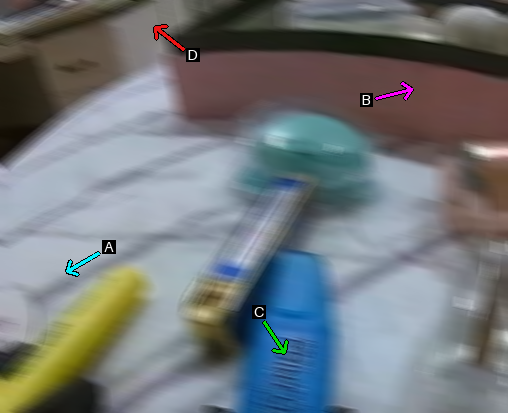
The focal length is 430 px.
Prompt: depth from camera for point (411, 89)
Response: 213 millimeters.

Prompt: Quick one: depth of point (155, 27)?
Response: 1137 millimeters.

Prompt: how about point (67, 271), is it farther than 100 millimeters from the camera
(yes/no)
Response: Yes.

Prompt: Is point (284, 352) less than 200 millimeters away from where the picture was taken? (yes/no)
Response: Yes.

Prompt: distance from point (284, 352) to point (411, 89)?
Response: 164 millimeters.

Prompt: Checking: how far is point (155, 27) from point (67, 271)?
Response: 1129 millimeters.

